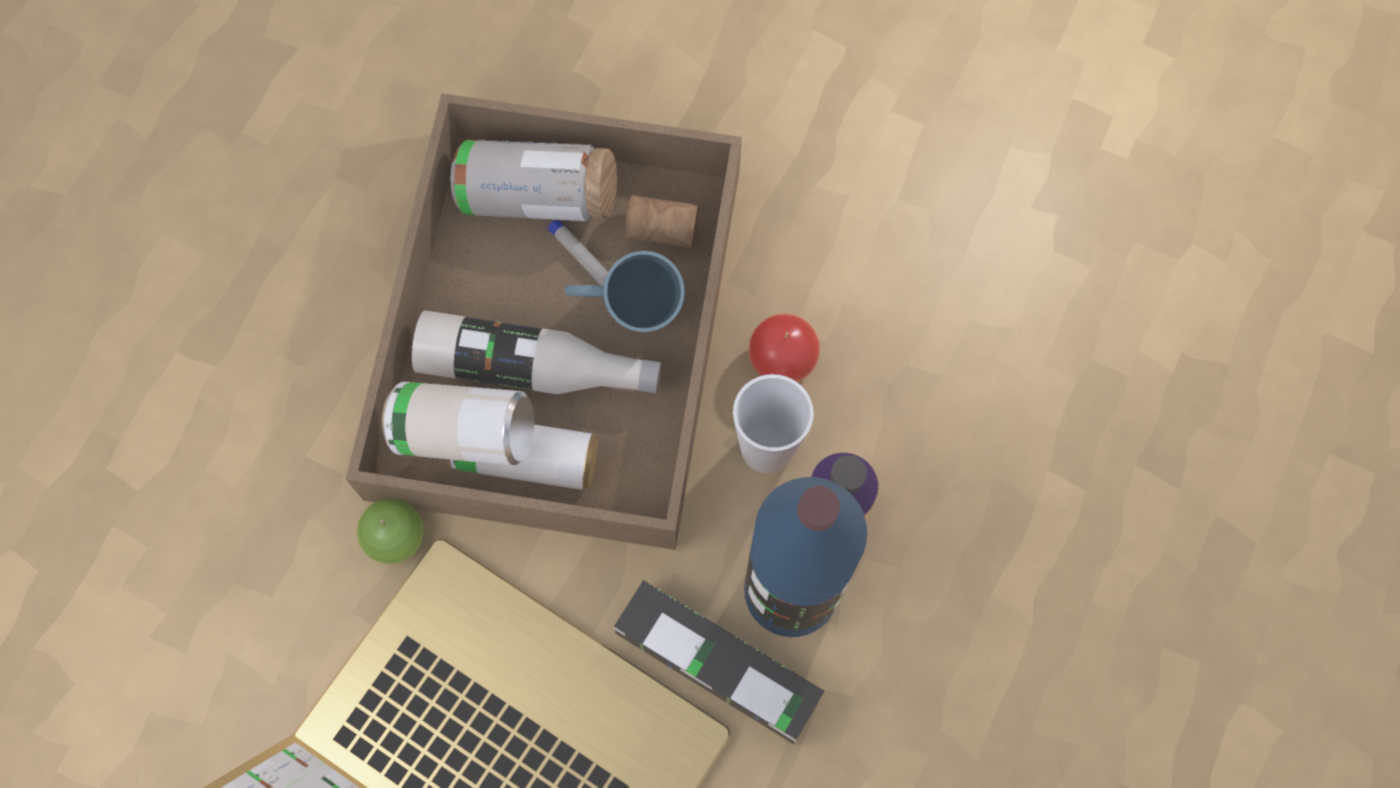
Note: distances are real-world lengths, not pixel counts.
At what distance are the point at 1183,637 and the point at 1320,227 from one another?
0.455 metres

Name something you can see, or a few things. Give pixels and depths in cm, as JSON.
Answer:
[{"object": "marker", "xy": [578, 251], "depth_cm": 144.7}, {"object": "bottle", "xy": [803, 555], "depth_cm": 109.8}]

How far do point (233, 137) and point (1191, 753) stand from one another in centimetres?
111.2

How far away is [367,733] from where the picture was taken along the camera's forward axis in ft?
4.259

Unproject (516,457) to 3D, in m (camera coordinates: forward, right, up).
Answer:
(1.286, -0.162, -0.056)

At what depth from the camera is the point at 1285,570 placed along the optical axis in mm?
1365

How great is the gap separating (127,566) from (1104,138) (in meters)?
1.055

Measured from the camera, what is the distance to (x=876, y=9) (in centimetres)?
156.0

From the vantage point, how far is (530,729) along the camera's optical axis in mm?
1300

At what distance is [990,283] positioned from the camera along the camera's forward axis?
145.8cm

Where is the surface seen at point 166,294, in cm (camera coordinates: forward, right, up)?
(144.8, -53.0, 9.9)

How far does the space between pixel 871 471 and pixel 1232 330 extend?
42.8 centimetres

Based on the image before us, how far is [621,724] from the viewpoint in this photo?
130.3 centimetres

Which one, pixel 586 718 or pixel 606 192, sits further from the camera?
pixel 606 192

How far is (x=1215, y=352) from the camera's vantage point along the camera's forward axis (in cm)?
143.5

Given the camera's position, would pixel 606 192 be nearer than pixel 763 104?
Yes

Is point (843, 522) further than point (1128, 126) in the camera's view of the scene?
No

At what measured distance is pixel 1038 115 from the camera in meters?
1.520
